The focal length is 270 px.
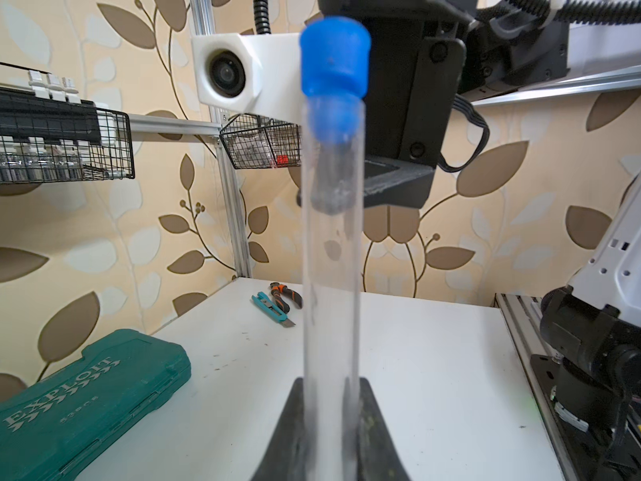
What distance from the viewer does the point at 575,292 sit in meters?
0.302

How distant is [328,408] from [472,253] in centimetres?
65.0

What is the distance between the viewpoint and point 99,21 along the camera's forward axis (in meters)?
0.523

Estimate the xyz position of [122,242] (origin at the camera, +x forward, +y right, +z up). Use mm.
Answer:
(568, -406, -4)

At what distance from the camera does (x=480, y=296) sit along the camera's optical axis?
2.103 ft

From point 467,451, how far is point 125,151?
58.7 cm

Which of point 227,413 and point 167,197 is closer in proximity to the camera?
point 227,413

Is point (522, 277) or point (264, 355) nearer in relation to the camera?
point (264, 355)

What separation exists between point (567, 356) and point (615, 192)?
40.6 centimetres

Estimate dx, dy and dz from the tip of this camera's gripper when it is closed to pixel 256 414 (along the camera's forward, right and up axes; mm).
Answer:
(288, -94, -180)

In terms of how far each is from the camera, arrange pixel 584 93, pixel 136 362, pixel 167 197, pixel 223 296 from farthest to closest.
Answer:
pixel 223 296 > pixel 167 197 > pixel 584 93 > pixel 136 362

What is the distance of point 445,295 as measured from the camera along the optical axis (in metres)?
0.674

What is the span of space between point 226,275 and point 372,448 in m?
0.839

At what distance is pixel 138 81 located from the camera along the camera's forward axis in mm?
588

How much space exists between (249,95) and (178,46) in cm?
72.3

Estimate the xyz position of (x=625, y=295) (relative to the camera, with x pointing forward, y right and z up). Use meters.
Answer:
(0.256, 0.307, -0.051)

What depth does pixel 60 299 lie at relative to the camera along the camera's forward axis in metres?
0.480

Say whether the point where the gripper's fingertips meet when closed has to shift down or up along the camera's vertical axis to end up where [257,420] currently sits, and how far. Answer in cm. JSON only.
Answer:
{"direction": "down", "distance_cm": 18.2}

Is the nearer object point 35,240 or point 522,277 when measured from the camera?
point 35,240

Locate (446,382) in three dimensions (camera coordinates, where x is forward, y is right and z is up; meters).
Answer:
(0.401, 0.193, -0.202)

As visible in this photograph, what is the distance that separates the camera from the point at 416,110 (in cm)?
12.1

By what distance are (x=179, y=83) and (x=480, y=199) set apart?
0.763 metres

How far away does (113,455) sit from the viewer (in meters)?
0.350

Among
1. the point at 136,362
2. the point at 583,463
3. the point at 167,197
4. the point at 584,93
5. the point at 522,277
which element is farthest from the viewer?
the point at 167,197

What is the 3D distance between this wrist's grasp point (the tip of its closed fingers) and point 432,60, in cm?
13.0

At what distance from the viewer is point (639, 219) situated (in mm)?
252

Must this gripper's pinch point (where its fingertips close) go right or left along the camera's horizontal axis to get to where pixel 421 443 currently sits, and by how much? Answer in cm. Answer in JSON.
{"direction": "right", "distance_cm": 12.0}
